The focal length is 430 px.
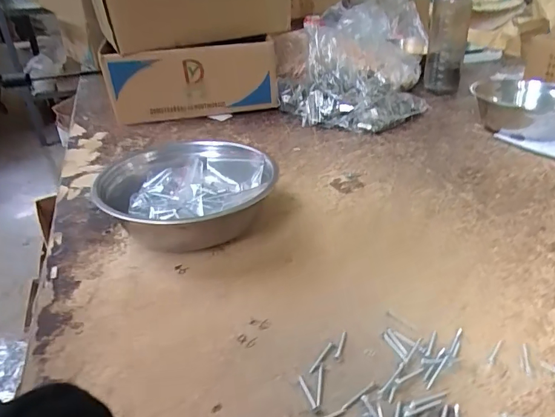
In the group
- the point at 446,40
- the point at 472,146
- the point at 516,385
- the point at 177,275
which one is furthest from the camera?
the point at 446,40

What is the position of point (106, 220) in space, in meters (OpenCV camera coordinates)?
(-0.205, 0.015, 0.533)

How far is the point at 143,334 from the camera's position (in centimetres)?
38.4

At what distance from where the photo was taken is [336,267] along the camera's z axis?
440 mm

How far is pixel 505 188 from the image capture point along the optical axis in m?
0.574

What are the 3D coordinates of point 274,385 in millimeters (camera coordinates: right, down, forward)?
(-2, 135, 331)

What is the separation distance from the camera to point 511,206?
21.21 inches

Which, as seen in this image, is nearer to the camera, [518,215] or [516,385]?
[516,385]

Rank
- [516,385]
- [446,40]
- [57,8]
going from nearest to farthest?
[516,385] → [446,40] → [57,8]

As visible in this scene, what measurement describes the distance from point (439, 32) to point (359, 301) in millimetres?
731

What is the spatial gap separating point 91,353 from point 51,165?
226.5cm

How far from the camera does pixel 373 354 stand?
0.347 m

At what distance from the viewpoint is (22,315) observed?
1.736m

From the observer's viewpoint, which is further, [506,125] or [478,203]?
[506,125]

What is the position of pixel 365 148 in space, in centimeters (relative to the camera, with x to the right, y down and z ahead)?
(15.0, -10.2, 70.9)

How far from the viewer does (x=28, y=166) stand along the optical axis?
2.381m

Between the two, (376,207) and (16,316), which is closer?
(376,207)

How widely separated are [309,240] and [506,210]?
0.265 metres

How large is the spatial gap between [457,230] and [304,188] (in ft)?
0.687

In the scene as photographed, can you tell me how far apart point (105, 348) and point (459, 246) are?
14.59 inches

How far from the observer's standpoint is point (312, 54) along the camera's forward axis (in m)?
0.797

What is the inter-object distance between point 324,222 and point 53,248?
0.308 metres

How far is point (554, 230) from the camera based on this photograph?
48.9 cm
